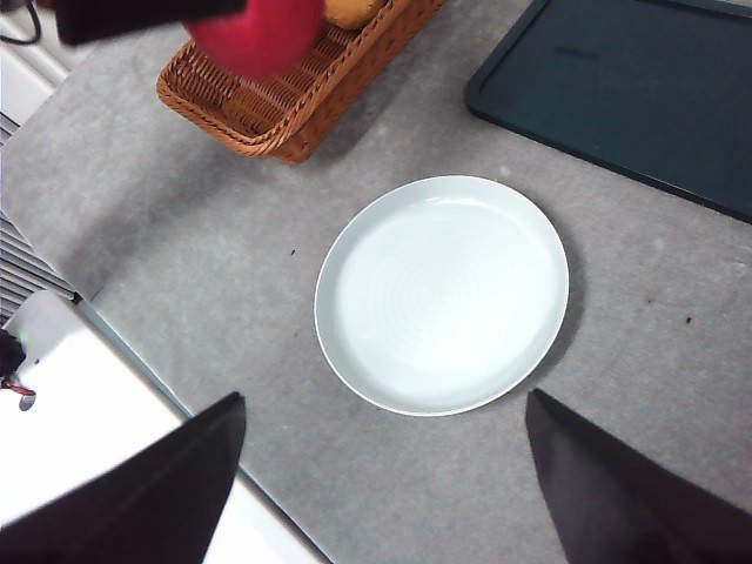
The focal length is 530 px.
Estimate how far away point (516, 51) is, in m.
0.459
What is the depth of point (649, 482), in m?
0.081
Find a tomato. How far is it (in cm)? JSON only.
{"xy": [260, 28], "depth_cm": 25.4}
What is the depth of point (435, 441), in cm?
35.1
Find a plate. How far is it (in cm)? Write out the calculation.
Location: (443, 295)
Endpoints: (315, 296), (568, 296)
Size in pixels = 568 - 315 = 253 px
Real size ≈ 18.5 cm
Distance from the camera = focal length * real size / size in pixels = 530 * 18.5 / 253 = 38.8 cm
